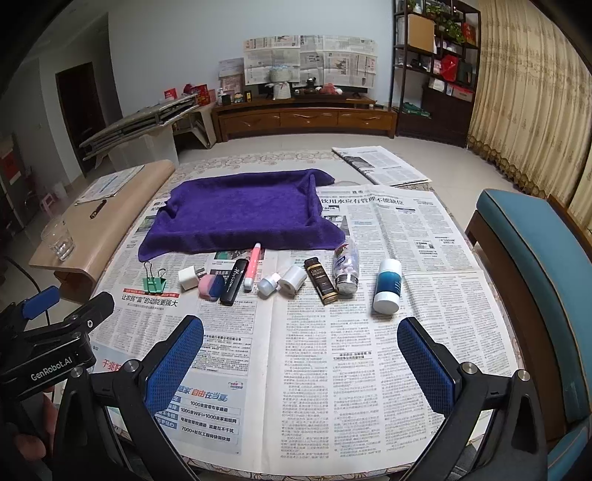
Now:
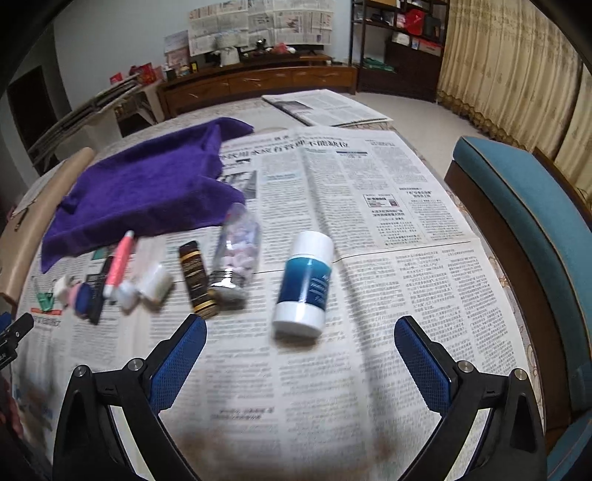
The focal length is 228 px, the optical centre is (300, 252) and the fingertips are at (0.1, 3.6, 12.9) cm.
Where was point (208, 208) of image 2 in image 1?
[322, 238]
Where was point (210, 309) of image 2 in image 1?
[332, 297]
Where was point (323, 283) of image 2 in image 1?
[399, 286]
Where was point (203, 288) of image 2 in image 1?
[328, 285]
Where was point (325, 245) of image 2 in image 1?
[398, 266]
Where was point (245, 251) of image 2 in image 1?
[352, 267]
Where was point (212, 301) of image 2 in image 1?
[335, 293]
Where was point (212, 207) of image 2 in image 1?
[323, 237]
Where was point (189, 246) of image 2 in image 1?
[312, 260]
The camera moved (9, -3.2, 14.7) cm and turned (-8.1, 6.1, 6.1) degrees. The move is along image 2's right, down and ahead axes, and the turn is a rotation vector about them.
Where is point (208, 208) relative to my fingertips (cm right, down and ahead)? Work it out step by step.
Same point in image 1: (322, 238)
Lens distortion: too large to triangulate
Depth ≈ 22.5 cm
Right of the camera ≈ -9.7 cm
Down from the camera ≈ -4.7 cm
From the fingertips = (right, down, depth) − fingertips = (-9.7, -4.7, 22.5) − (0.1, 3.6, 12.9) = (-9.8, -8.3, 9.6) cm
Is that point where the fingertips would close? no
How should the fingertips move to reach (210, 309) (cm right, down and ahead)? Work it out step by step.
Same point in image 1: (332, 297)
Lens distortion: too large to triangulate
Depth ≈ 16.9 cm
Right of the camera ≈ -7.2 cm
Down from the camera ≈ 4.5 cm
From the fingertips = (right, down, depth) − fingertips = (-7.2, 4.5, 16.9) − (0.1, 3.6, 12.9) = (-7.3, 0.9, 4.0) cm
Is that point where the fingertips would close? no
